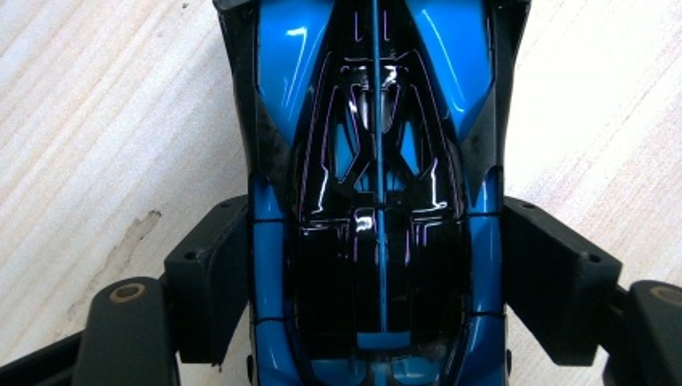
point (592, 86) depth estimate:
10.8 cm.
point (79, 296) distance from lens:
11.4 cm.
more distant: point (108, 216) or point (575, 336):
Point (108, 216).
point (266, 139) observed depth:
7.3 cm.
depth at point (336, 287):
7.1 cm.
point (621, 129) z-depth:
10.8 cm.
